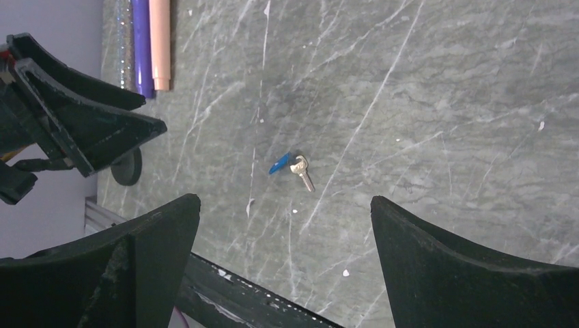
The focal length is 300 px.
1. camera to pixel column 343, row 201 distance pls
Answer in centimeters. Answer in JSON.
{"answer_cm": 38.1}
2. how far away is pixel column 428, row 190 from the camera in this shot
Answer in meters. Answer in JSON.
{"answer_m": 0.325}
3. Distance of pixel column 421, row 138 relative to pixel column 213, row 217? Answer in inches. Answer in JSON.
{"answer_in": 14.2}
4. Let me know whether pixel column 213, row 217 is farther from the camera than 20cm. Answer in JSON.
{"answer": true}
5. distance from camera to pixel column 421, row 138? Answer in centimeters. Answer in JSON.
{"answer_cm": 32.7}
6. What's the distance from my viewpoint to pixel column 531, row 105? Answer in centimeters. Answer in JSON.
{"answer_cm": 27.4}
